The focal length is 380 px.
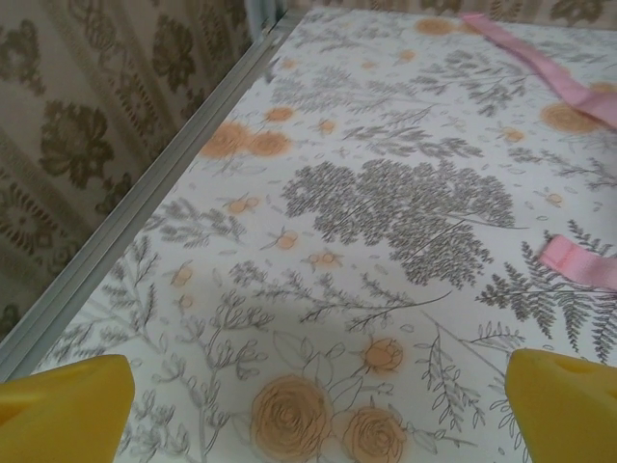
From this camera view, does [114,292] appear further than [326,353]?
Yes

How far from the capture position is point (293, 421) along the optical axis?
0.595 ft

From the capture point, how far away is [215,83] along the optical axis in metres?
0.445

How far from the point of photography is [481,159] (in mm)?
277

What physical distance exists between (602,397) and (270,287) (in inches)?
6.97

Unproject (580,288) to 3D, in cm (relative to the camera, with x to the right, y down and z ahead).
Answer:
(15.3, 3.2, 21.1)

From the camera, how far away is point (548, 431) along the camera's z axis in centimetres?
7.9

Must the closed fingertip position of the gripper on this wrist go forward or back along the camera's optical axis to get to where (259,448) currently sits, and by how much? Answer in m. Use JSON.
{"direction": "forward", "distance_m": 0.081}

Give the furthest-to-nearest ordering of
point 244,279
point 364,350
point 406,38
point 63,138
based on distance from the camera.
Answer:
point 406,38, point 63,138, point 244,279, point 364,350

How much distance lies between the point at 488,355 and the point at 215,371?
143 mm

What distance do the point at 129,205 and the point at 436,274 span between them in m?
0.222

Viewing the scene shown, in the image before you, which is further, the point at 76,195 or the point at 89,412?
the point at 76,195

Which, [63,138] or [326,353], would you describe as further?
[63,138]

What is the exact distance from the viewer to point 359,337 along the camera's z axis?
204 millimetres

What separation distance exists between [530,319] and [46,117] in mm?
339

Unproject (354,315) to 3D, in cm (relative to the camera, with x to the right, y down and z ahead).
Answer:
(2.4, 4.7, 21.1)

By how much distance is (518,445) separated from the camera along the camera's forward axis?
0.552ft

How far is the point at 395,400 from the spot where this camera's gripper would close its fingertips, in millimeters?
109

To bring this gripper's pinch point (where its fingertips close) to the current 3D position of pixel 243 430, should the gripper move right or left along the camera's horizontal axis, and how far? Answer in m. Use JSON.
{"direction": "left", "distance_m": 0.035}

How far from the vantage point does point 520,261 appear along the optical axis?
0.224 meters

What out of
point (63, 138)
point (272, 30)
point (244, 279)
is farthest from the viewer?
point (272, 30)

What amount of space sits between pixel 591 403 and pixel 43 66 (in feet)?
1.090

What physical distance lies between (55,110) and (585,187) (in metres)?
0.378

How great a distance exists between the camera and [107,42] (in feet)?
0.971

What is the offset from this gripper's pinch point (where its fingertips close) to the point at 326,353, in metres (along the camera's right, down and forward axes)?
(0.006, 0.030, 0.106)

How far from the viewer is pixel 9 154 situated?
9.67 inches

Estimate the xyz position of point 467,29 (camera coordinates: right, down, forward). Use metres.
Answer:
(0.164, -0.215, 0.394)
